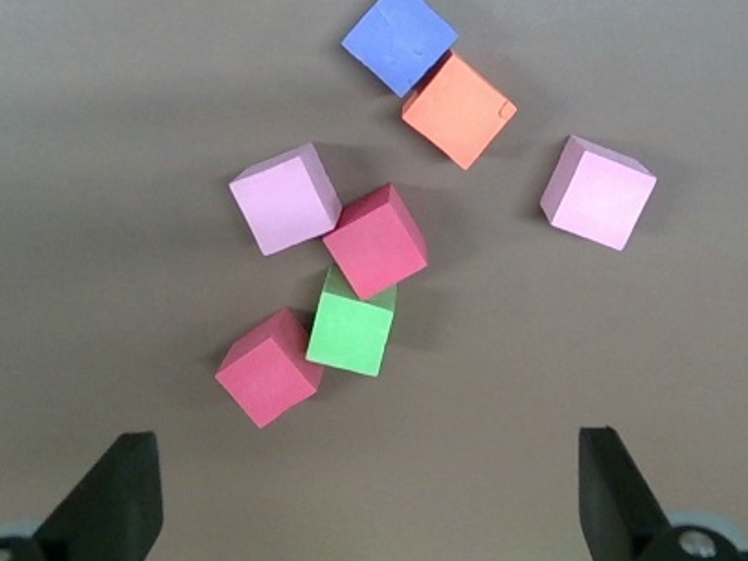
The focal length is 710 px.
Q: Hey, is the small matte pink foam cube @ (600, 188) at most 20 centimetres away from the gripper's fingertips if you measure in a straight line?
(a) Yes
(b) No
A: b
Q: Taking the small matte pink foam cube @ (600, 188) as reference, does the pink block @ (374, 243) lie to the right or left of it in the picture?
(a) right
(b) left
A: b
